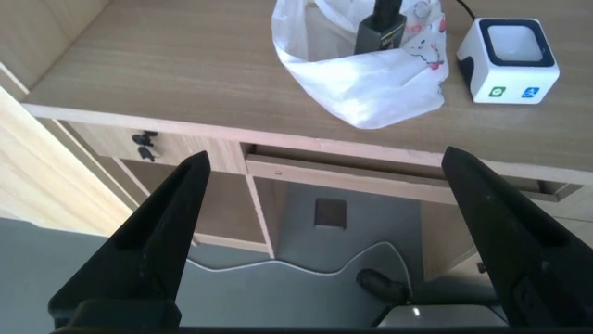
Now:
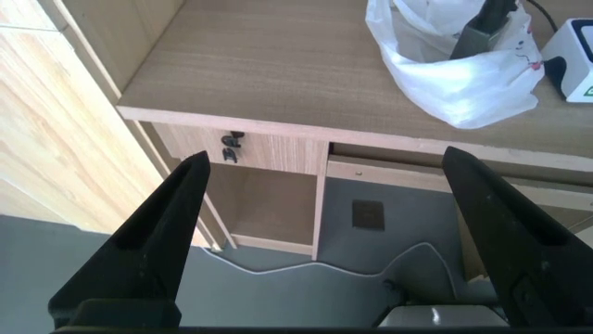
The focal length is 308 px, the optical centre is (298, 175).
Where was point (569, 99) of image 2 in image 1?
[476, 100]
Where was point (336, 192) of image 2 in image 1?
[297, 191]
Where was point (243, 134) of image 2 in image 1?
[155, 134]
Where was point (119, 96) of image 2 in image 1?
[26, 94]
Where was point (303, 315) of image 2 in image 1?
[257, 313]
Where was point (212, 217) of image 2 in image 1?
hidden
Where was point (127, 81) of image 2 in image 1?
[37, 78]
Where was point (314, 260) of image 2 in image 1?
[273, 258]
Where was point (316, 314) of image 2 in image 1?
[270, 312]
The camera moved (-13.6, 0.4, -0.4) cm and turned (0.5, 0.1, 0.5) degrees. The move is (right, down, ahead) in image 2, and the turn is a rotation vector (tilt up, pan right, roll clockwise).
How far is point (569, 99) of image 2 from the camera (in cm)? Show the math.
Match in image 1: (476, 100)
Lens distortion: small
Without the rotation = (476, 100) rotated by (-0.5, -0.1, -0.5) degrees = (474, 101)
Disparity in x = 474 - 569 = -95 px
Pixels from centre = 474 - 298 = 176 px
Depth = (focal length * move right - pixels from centre * move ahead) / disparity = (308 * (-13.6) - 176 * (-0.4)) / (-95) = (-4188.8 - (-70.4)) / (-95) = -4118.4 / (-95) = 43.4 cm
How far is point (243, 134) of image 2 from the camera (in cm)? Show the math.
Match in image 1: (155, 134)
Lens distortion: small
Without the rotation = (155, 134) rotated by (-0.5, -0.1, -0.5) degrees = (154, 138)
Disparity in x = 154 - 243 = -89 px
Pixels from centre = 154 - 298 = -144 px
Depth = (focal length * move right - pixels from centre * move ahead) / disparity = (308 * (-13.6) - (-144) * (-0.4)) / (-89) = (-4188.8 - 57.6) / (-89) = -4246.4 / (-89) = 47.7 cm
